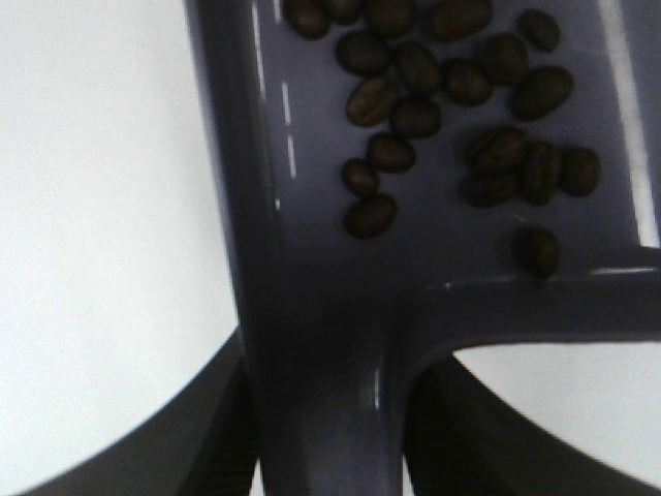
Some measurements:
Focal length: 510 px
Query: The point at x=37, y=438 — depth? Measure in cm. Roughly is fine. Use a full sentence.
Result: Along the camera's viewing axis, the point at x=37, y=438 is 27 cm out.
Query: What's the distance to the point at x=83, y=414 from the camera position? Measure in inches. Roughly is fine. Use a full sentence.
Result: In camera coordinates, the point at x=83, y=414 has a depth of 10 in.
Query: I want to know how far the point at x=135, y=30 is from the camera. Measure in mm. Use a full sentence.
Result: The point at x=135, y=30 has a depth from the camera of 182 mm.
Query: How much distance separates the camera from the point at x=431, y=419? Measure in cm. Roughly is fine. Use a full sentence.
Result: The estimated depth of the point at x=431, y=419 from the camera is 9 cm.
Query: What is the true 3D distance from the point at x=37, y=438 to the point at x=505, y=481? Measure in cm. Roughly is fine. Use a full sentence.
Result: The real-world distance between the point at x=37, y=438 and the point at x=505, y=481 is approximately 28 cm.
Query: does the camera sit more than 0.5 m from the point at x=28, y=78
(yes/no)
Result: no
